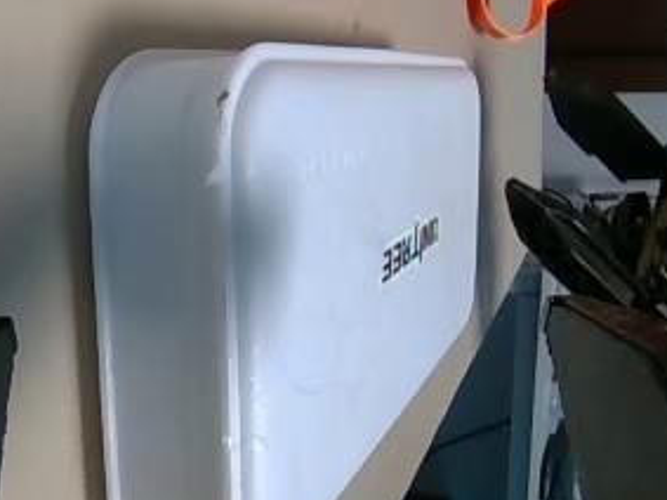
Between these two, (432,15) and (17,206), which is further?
(432,15)

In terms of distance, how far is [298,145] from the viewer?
0.151 meters

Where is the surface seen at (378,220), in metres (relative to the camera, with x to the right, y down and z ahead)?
(0.009, -0.006, 0.197)

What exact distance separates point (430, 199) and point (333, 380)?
3.16 inches

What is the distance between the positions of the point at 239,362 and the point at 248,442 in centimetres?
1.3

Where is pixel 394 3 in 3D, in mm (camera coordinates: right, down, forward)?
(20, -82, 319)

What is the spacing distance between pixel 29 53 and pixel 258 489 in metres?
0.075

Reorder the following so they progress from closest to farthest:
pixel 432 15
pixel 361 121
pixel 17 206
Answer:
pixel 17 206, pixel 361 121, pixel 432 15

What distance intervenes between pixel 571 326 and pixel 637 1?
2085mm

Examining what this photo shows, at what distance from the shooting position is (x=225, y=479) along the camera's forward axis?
0.142m

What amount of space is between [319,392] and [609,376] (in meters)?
0.069

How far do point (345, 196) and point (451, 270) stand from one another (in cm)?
10.8

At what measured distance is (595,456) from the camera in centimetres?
11.1

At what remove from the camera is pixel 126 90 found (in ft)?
0.458

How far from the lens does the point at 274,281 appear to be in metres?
0.146

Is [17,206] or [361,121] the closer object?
[17,206]

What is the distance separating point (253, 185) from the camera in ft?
0.455

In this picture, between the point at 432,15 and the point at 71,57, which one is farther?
the point at 432,15

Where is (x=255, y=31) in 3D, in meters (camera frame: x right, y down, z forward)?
(-0.017, -0.048, 0.206)

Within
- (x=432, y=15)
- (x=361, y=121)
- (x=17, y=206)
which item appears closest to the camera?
(x=17, y=206)

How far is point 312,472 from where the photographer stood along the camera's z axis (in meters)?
0.167

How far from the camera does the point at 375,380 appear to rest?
203mm

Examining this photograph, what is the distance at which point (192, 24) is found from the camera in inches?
7.00
